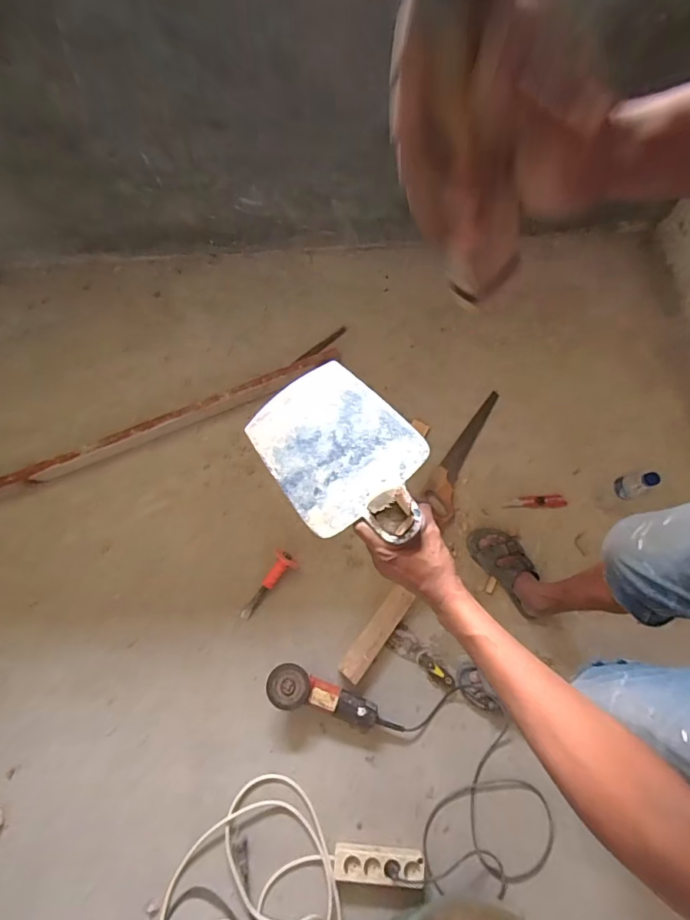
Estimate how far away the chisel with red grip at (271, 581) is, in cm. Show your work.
Opposite edges: (288, 553), (246, 620)
True size ~ 20.7 cm
Size in the image = sqrt((288 - 246)**2 + (620 - 553)**2) = 79 px
Focal length ~ 440 px
Distance from the camera = focal length * true size / size in the image = 440 * 20.7 / 79 = 115.3 cm
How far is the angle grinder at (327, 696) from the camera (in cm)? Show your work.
Opposite edges: (268, 675), (372, 727)
True size ~ 28.3 cm
Size in the image = sqrt((372 - 268)**2 + (727 - 675)**2) = 116 px
Distance from the camera = focal length * true size / size in the image = 440 * 28.3 / 116 = 107.3 cm
